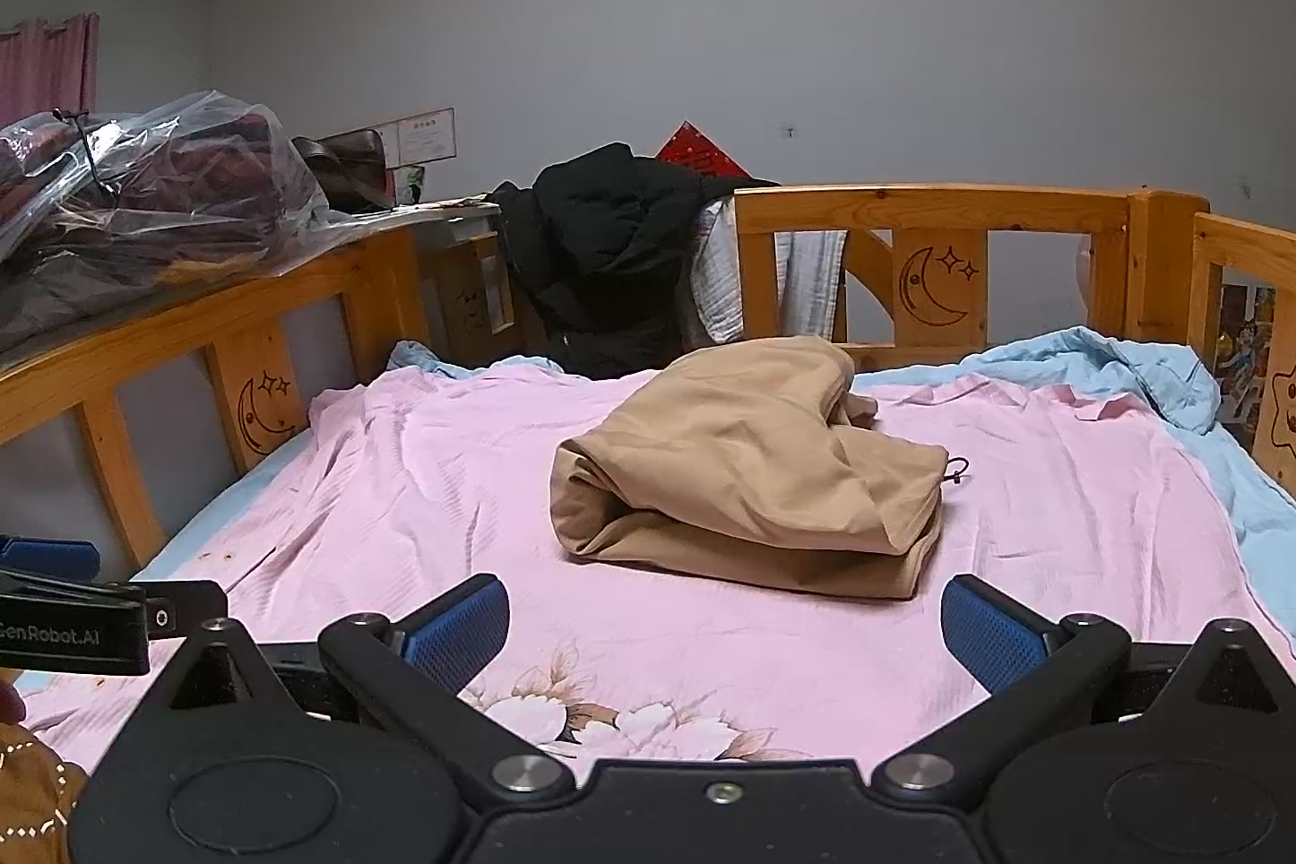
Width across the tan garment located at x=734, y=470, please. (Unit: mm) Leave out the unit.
269

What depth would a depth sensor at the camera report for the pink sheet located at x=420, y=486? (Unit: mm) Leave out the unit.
575

